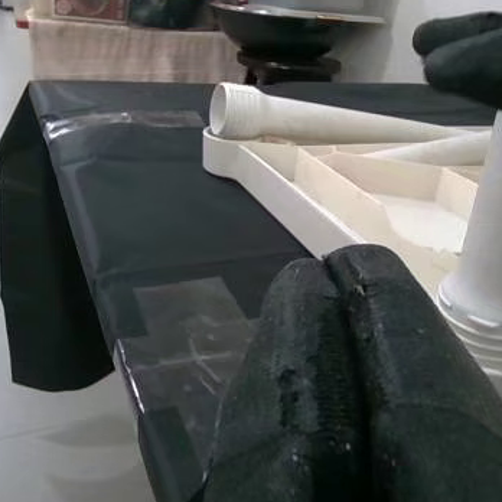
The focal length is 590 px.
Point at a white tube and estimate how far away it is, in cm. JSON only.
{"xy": [244, 114], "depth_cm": 53.0}
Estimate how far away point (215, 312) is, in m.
0.348
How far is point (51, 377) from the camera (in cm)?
102.2
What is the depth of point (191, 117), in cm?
70.5
